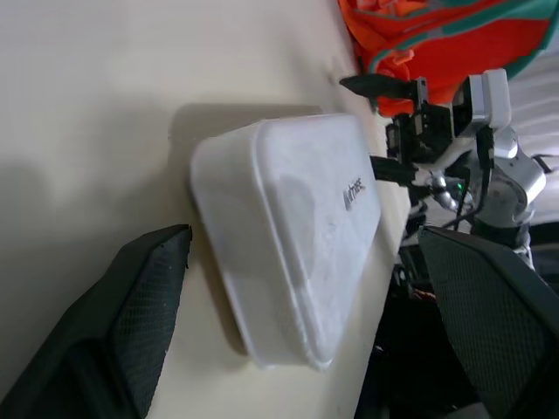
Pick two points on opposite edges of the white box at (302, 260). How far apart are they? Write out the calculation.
True size ≈ 7.8 cm
Edges: (267, 120), (328, 364)
Size in the image = sqrt((328 - 267)^2 + (364 - 120)^2) = 252 px
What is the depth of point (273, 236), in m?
0.095
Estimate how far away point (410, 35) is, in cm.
38.6
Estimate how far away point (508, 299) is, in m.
0.065
